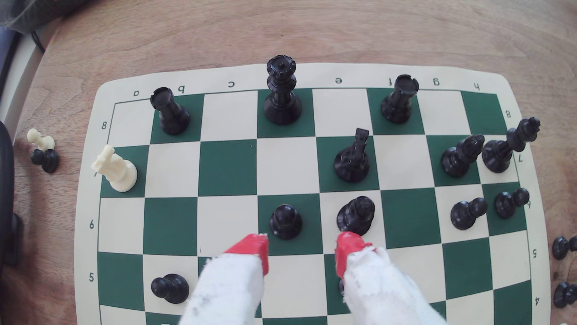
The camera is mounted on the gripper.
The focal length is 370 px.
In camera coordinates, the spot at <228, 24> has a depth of 26.8 cm.
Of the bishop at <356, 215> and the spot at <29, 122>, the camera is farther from the spot at <29, 122>.
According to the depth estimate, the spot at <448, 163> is 22.4 cm from the camera.
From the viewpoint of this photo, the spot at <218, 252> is 20.7 cm away.
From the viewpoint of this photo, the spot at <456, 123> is 24.2 cm away.
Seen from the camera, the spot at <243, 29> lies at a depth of 26.6 cm.
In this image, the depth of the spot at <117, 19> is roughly 27.3 cm.
